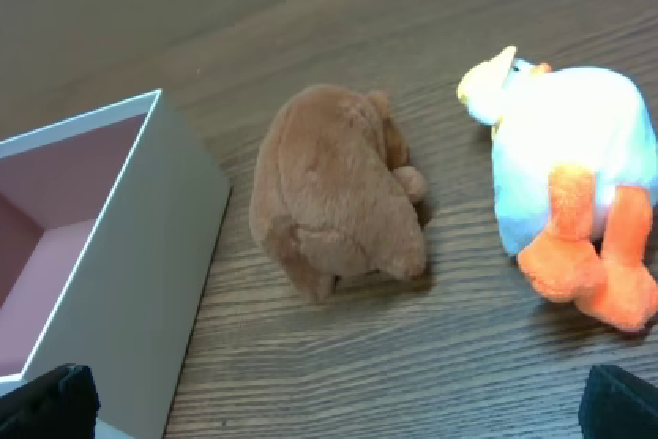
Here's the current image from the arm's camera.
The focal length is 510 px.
Prompt: For the fingers to point straight at the white-and-orange plush toy seen at column 579, row 168, how much horizontal and vertical travel is needed? Use millimetres. Answer in JSON. Count right and down as positive.
Response: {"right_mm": 98, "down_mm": -1}

Prompt: How far would my fingertips travel in a straight line to get to the brown plush seen at column 338, row 191? Use millimetres. Answer in JSON.
Response: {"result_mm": 144}

Prompt: How much further along its pointing direction must the tool tip go to reach the level of the white-and-orange plush toy seen at column 579, row 168? Use millimetres. Answer in JSON.
Response: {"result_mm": 120}

